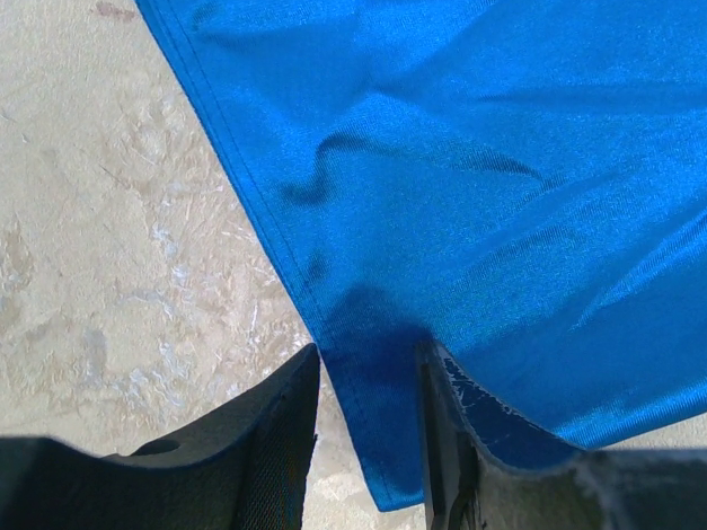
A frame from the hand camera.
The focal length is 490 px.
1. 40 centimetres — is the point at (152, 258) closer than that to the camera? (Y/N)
Y.
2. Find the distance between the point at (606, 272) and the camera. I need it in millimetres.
133
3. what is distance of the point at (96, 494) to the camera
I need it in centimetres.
4.3
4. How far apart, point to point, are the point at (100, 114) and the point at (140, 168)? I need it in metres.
0.021
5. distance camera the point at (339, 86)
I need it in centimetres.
13.9
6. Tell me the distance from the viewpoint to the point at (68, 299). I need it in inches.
7.0
